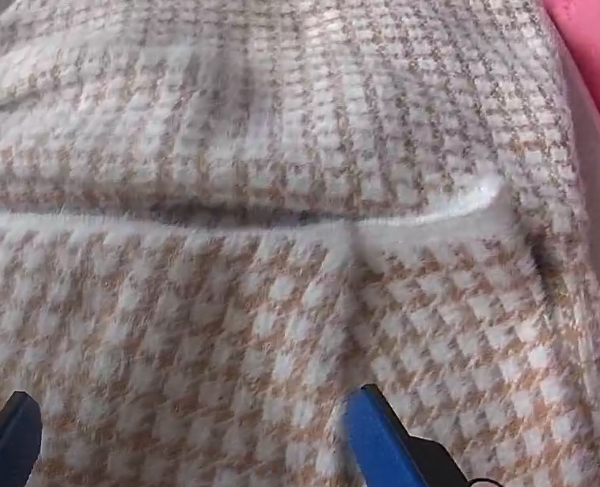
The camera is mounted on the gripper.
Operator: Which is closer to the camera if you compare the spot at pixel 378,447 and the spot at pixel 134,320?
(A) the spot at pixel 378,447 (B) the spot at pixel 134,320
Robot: A
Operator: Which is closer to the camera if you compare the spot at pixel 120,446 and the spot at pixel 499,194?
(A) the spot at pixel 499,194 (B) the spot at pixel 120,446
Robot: B
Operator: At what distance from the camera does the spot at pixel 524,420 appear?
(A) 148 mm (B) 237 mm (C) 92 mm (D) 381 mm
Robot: A
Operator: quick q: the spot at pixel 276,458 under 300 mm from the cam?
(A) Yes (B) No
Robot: A
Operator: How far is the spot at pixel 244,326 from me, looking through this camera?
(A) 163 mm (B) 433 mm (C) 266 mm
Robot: A
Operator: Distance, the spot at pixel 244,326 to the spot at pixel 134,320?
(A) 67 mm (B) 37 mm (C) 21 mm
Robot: B
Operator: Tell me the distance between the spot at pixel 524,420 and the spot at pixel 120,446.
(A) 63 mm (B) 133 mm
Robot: B
